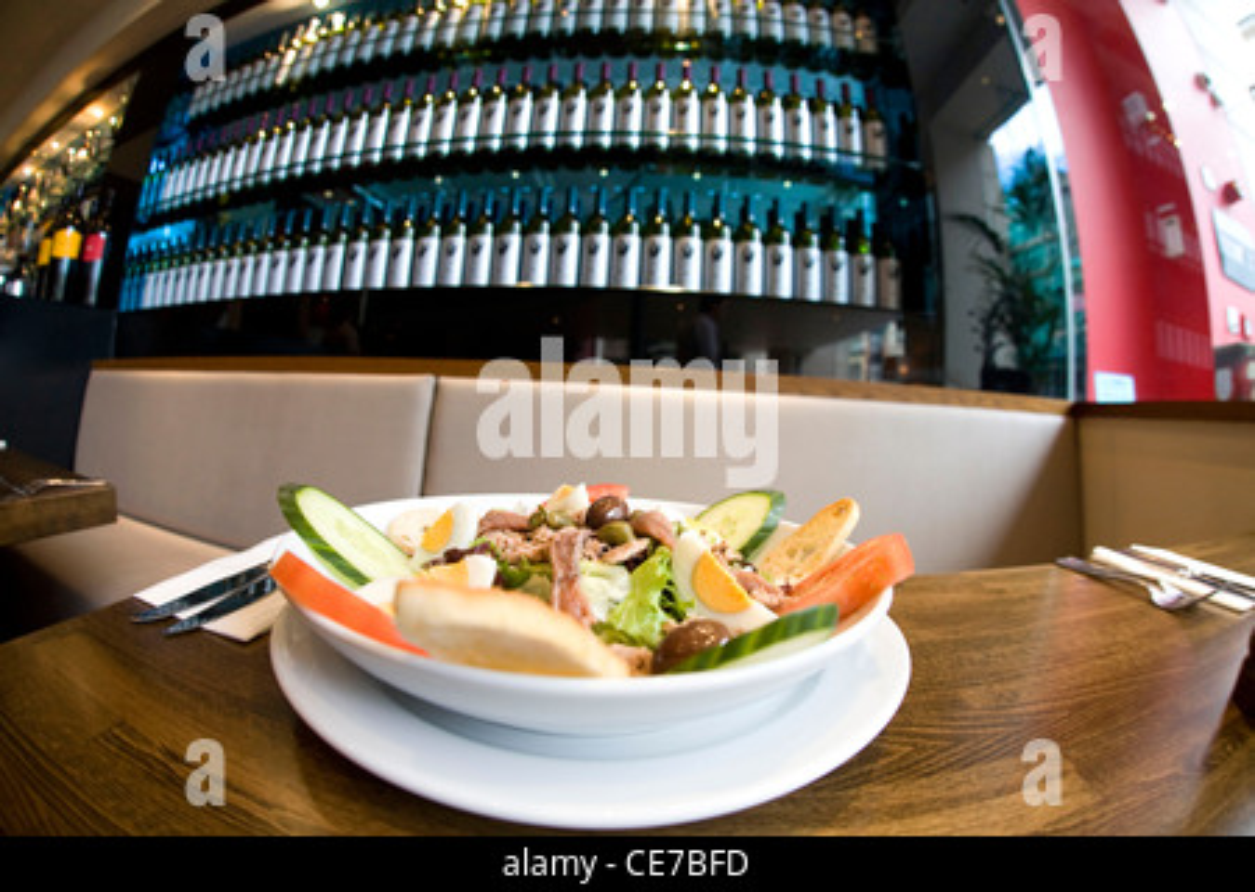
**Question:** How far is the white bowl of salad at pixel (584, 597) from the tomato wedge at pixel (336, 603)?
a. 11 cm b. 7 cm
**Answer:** a. 11 cm

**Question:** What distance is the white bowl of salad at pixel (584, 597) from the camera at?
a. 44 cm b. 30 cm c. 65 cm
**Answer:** b. 30 cm

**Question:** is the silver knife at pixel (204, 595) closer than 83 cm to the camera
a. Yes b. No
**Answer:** a. Yes

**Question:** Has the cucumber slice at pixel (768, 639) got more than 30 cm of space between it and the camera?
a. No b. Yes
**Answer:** a. No

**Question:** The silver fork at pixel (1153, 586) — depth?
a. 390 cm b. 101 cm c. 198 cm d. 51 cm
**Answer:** d. 51 cm

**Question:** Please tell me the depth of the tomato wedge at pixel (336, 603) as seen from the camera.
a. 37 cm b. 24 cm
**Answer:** b. 24 cm

